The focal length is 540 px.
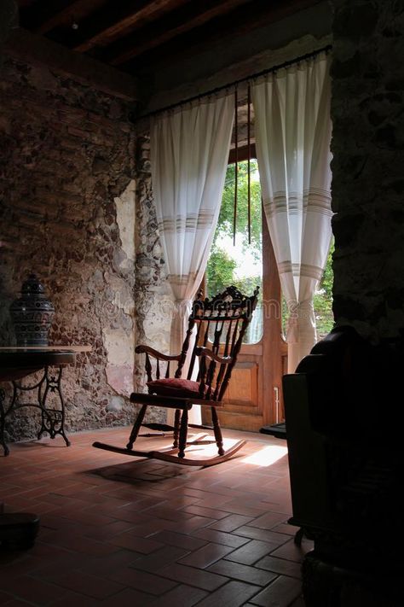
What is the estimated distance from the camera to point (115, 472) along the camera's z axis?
3080 millimetres

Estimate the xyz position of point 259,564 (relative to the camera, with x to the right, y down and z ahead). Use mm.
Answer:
(196, 887, 1828)

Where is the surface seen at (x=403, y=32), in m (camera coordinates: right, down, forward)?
(0.80, -1.08, 2.14)

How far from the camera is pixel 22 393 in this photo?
4.01m

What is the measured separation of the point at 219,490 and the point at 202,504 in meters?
0.24

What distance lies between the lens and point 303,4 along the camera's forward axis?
3818mm

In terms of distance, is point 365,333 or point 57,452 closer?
point 365,333

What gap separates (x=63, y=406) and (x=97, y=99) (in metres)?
2.62

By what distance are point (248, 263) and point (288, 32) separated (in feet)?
5.81

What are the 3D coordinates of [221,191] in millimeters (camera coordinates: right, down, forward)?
(154, -894, 4301)

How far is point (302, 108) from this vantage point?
12.4ft

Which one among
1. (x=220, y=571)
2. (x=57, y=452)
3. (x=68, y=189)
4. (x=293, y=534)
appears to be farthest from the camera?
(x=68, y=189)

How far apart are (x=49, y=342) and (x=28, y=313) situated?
479mm

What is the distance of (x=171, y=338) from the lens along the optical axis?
441 centimetres

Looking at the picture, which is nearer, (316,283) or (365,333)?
(365,333)

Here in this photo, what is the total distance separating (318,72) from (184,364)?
231 centimetres

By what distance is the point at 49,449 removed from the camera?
12.2 ft

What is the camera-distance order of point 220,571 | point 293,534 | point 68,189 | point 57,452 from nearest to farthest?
point 220,571, point 293,534, point 57,452, point 68,189

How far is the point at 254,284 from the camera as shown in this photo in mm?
4492

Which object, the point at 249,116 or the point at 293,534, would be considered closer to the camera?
the point at 293,534

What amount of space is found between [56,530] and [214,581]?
76cm

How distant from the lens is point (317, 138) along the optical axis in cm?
361

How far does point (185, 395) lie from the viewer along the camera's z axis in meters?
3.18
